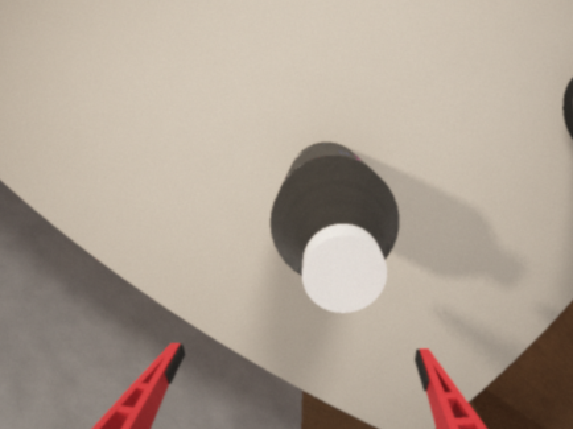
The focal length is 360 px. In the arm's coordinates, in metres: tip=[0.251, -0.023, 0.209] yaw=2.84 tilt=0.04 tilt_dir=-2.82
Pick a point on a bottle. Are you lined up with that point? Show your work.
Bottle: at (338, 250)
Going straight down, the gripper lands at: (306, 213)
Error right in the image ≈ 0.014 m
Error up in the image ≈ 0.041 m, ignoring height (the point only appears below the landing spot because of the viewpoint)
Image right, in the arm's axes = (cos(yaw), sin(yaw)) = (cos(2.84), sin(2.84)) = (-0.955, 0.297)
Image up, in the arm's axes = (-sin(yaw), cos(yaw)) = (-0.297, -0.955)
Move = error right * image right + error up * image up = 0.014 * (-0.955, 0.297) + 0.041 * (-0.297, -0.955) = (-0.026, -0.035) m
New position = tip + move = (0.251, -0.023) + (-0.026, -0.035) = (0.225, -0.058) m
Distance to move = sqrt((-0.026)^2 + (-0.035)^2) = 0.044 m
Lined up (within 0.02 m)? 0.044 >= 0.02, so no
